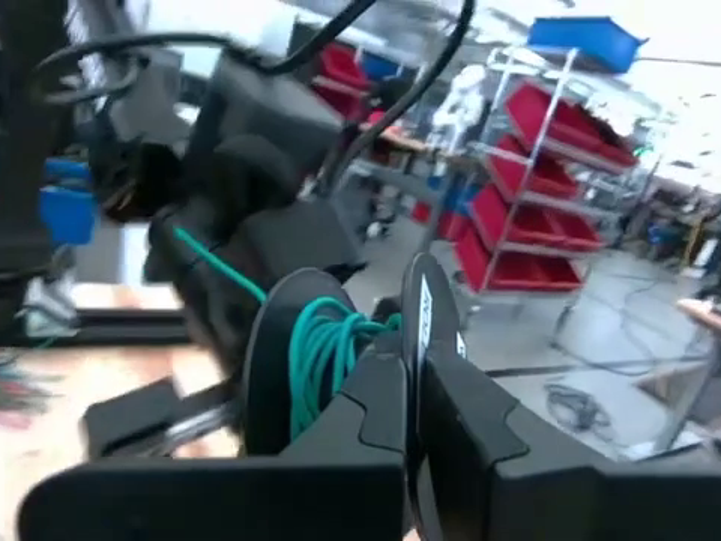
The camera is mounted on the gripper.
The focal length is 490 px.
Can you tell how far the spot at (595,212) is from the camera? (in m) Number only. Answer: 3.56
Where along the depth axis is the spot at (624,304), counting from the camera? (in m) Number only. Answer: 4.72
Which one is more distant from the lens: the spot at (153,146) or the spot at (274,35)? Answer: spot at (274,35)
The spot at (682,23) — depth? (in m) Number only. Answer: 4.38
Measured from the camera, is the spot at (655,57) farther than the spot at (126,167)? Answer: Yes.
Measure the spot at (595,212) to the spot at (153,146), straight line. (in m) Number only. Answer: 3.80
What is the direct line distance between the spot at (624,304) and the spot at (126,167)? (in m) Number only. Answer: 5.23
